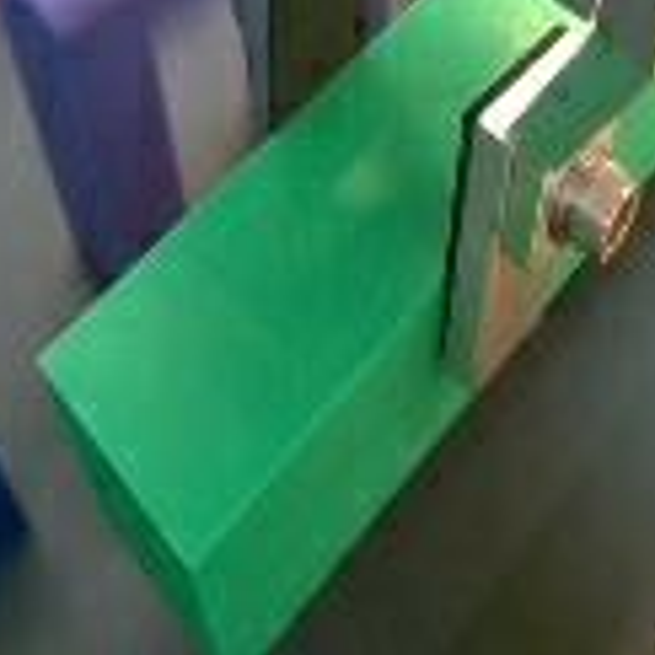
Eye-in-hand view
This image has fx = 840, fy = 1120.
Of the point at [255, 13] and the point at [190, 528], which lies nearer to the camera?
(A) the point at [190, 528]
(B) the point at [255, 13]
(A)
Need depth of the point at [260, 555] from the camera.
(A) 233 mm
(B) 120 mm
(B)
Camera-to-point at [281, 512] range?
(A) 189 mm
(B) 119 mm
(B)
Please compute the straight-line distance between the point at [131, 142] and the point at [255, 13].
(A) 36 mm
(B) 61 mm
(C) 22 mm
(B)
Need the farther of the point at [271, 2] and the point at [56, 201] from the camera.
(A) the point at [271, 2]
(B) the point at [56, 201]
(B)
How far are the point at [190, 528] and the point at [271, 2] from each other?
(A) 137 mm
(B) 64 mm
(B)
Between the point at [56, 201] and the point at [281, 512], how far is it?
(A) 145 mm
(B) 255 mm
(A)
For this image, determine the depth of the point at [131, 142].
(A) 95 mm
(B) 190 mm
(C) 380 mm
(B)
